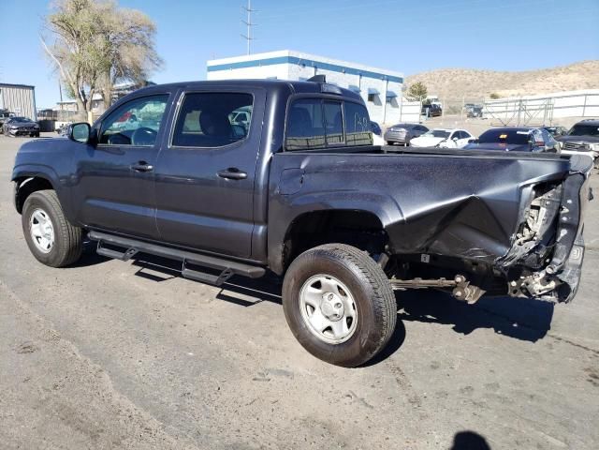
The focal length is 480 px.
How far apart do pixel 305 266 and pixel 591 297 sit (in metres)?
3.31

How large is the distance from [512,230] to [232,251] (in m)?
2.10

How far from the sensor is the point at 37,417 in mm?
2736

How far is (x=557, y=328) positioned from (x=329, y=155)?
2.57 metres

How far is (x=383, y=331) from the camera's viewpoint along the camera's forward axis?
3.11 metres

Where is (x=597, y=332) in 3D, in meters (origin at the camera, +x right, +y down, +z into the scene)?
(2.53, 0.91, 4.07)

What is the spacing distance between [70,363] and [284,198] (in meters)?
1.88

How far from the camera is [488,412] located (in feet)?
9.44

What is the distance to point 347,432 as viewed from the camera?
2682 mm

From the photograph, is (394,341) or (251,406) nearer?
(251,406)

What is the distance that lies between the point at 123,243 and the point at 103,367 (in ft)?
5.23

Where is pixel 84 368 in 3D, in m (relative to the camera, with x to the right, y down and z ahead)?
(-1.46, 0.98, 3.26)

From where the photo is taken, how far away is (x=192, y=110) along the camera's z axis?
412 centimetres

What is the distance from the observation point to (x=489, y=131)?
16000 mm

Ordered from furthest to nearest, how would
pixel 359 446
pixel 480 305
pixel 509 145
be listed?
1. pixel 509 145
2. pixel 480 305
3. pixel 359 446

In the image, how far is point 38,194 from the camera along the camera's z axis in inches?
206

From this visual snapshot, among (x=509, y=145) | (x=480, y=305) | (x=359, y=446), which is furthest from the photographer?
(x=509, y=145)

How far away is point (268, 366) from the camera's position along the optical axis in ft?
11.1

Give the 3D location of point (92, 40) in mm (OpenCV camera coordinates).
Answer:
(-19034, -16886, 44031)

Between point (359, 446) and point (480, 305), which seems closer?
point (359, 446)

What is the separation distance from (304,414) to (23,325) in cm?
251

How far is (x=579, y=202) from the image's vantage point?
9.43ft
